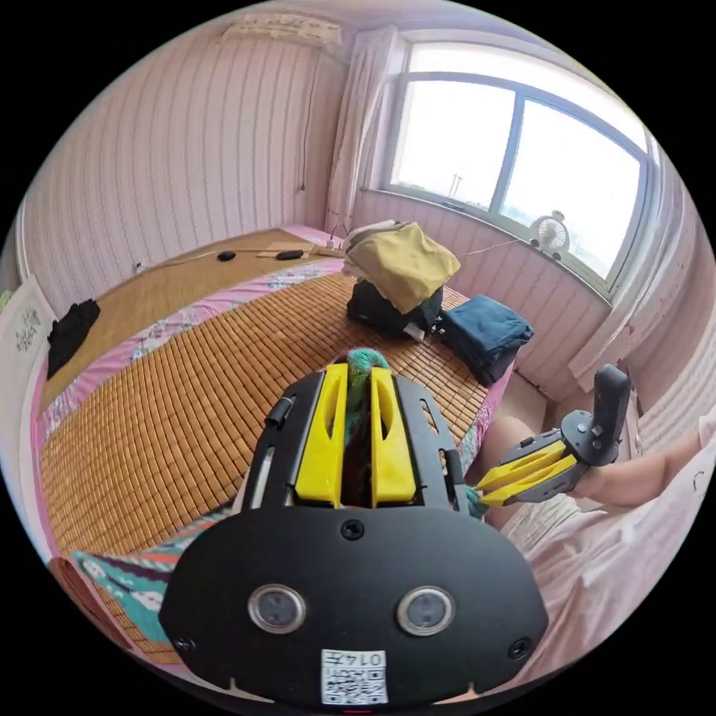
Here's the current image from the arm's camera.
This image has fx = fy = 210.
> what depth is the spot at pixel 277,356 at
Answer in mm.
Around 546 mm.
> closer one? the spot at pixel 394,191 / the spot at pixel 262,371
The spot at pixel 262,371.
> Relative to the camera, is the spot at pixel 287,464 farther off than the spot at pixel 341,298? True or false?
False.
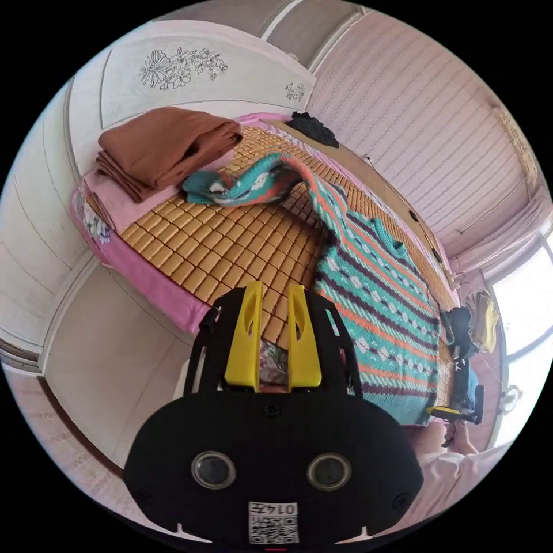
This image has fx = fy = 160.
> what depth is the spot at pixel 241,351 at
Answer in mm.
Around 71 mm.
> closer one? the spot at pixel 332,150 / the spot at pixel 207,345
The spot at pixel 207,345.
> Relative to the camera, is the spot at pixel 144,254 farther off than the spot at pixel 423,259? True or false?
False.
